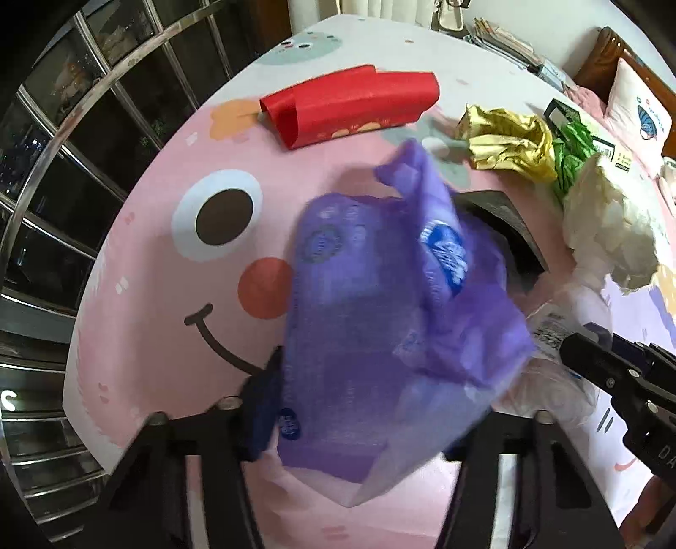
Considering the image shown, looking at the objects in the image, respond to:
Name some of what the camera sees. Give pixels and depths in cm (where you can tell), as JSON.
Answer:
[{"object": "crumpled gold wrapper", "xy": [507, 144]}, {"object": "metal window grille", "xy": [64, 169]}, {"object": "purple plastic wrapper", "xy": [380, 321]}, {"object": "red paper sleeve", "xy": [351, 106], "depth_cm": 12.3}]

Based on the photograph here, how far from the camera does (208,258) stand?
12.4 centimetres

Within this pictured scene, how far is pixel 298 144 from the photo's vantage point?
0.14m

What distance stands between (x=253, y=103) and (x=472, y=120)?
16.3 centimetres

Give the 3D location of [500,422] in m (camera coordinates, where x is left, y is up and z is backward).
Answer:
(-0.047, -0.041, -0.063)

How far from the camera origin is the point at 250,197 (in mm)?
134

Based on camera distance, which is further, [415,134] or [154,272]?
[415,134]

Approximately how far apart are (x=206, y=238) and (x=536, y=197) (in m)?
0.21

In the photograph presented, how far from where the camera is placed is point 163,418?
0.07m

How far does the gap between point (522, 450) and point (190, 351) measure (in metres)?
0.14

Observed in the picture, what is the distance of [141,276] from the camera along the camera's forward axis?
0.398 feet

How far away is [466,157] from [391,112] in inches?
2.23

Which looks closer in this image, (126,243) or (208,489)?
(208,489)

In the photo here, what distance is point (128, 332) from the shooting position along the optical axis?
0.368 feet

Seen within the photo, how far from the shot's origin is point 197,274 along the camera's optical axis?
0.12 meters

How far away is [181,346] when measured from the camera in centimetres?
11.2

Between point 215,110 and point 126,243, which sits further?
point 215,110

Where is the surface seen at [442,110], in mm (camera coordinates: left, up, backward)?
(-73, 137, -158)
